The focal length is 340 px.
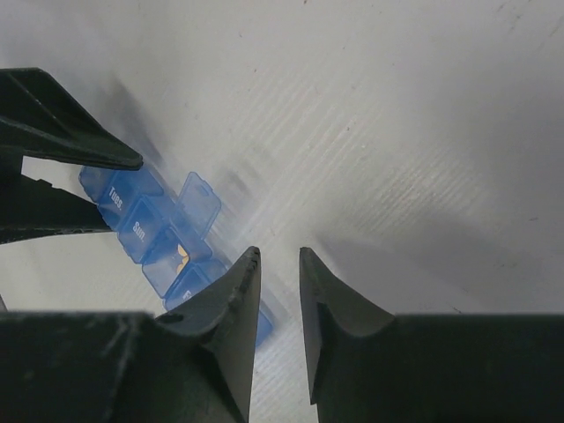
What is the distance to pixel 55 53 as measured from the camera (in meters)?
0.290

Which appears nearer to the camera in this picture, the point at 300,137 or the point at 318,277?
the point at 318,277

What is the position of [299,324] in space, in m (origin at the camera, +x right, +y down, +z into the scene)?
(0.008, 0.059, 0.182)

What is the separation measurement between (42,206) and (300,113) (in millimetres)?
176

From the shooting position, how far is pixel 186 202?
0.207 metres

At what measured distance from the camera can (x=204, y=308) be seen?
0.084 meters

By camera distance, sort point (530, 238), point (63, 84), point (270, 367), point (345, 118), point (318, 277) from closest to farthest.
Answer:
point (318, 277) → point (530, 238) → point (345, 118) → point (270, 367) → point (63, 84)

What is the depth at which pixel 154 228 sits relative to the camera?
20.5cm

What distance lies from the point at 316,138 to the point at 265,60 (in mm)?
54

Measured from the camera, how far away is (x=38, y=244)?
32.0 centimetres

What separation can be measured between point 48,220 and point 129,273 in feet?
0.214

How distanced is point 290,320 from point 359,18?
0.154 metres

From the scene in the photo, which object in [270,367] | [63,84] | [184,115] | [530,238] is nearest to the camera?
[530,238]

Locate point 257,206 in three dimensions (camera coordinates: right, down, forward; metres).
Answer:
(-0.014, -0.004, 0.192)

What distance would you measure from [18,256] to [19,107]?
21.6cm

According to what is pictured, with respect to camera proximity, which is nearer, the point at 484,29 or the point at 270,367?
the point at 484,29

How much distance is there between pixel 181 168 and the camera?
22.1cm

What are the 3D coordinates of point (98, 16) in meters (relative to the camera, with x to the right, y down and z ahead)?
(-0.141, -0.151, 0.259)

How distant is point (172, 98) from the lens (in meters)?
0.223

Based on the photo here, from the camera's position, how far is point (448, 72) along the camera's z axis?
0.141m

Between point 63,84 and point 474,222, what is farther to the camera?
point 63,84

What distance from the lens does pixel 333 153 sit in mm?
168

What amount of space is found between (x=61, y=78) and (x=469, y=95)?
31.1 centimetres
